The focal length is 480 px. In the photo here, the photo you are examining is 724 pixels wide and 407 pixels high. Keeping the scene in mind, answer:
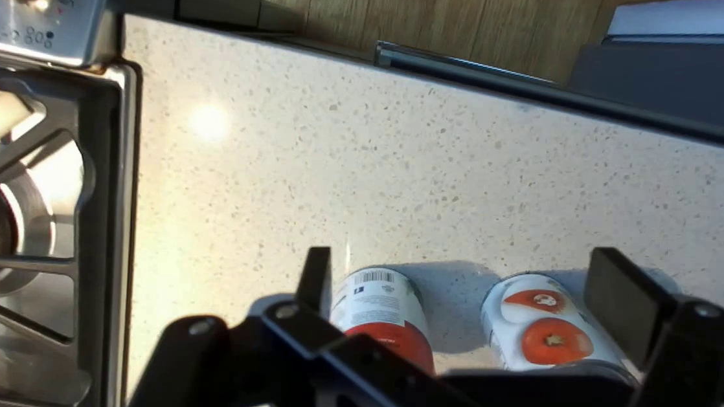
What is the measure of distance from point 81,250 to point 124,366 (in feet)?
0.432

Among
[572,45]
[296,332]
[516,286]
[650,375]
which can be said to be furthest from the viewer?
[572,45]

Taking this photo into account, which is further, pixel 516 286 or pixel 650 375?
pixel 516 286

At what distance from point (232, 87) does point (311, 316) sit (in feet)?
0.814

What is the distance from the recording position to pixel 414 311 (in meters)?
0.323

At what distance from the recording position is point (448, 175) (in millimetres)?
343

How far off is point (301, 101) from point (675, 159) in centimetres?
26.8

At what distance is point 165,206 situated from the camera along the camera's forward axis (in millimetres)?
353

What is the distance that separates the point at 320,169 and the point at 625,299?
23.9cm

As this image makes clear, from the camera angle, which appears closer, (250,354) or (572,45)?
(250,354)

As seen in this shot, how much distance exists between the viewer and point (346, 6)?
3.683 ft

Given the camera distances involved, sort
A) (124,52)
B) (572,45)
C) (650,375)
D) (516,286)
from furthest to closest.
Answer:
(572,45), (516,286), (124,52), (650,375)

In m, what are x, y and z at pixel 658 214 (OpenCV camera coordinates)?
(0.221, 0.008, 0.351)

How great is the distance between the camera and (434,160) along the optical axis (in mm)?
340

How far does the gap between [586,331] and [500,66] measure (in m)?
0.984

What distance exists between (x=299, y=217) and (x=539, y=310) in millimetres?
181

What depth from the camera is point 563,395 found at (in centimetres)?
8.8

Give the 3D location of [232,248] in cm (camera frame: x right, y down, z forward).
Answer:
(-9.9, 3.5, 36.4)

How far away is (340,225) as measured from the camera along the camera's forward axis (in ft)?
1.171

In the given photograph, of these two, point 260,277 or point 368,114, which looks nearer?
point 368,114

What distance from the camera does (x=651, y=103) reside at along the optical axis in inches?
32.71

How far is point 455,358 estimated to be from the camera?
1.297 feet

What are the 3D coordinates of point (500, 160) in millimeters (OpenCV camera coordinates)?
(99, -31, 339)
